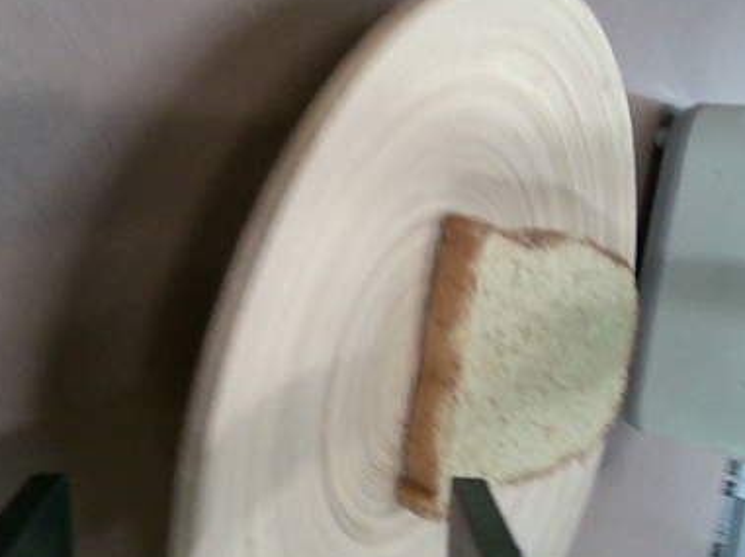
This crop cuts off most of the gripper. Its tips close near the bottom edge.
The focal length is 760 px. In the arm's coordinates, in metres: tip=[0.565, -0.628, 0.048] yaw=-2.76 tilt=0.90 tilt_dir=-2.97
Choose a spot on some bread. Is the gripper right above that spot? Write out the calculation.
Bread: pixel (530, 315)
Spot straight below the gripper: (215, 509)
Gap right in the picture ≈ 0.162 m
Gap up in the picture ≈ 0.001 m
Picture right, in the arm's axes = (cos(yaw), sin(yaw)) = (cos(-2.76), sin(-2.76)) = (-0.928, -0.372)
Picture up, in the arm's axes = (-sin(yaw), cos(yaw)) = (0.372, -0.928)
Move = gap right · picture right + gap up · picture up = 0.162 · (-0.928, -0.372) + 0.001 · (0.372, -0.928) = (-0.150, -0.061) m
New position = tip + move = (0.565, -0.628) + (-0.150, -0.061) = (0.415, -0.689) m
Distance to move = √((-0.150)² + (-0.061)²) = 0.162 m
Lined up (within 0.02 m)? 0.162 ≥ 0.02, so no
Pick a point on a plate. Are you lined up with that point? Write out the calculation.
Plate: pixel (480, 104)
Spot straight below the gripper: (215, 509)
Gap right in the picture ≈ 0.141 m
Gap up in the picture ≈ 0.081 m
Picture right, in the arm's axes = (cos(yaw), sin(yaw)) = (cos(-2.76), sin(-2.76)) = (-0.928, -0.372)
Picture up, in the arm's axes = (-sin(yaw), cos(yaw)) = (0.372, -0.928)
Move = gap right · picture right + gap up · picture up = 0.141 · (-0.928, -0.372) + 0.081 · (0.372, -0.928) = (-0.101, -0.128) m
New position = tip + move = (0.565, -0.628) + (-0.101, -0.128) = (0.464, -0.756) m
Distance to move = √((-0.101)² + (-0.128)²) = 0.163 m
Lined up (within 0.02 m)? 0.163 ≥ 0.02, so no
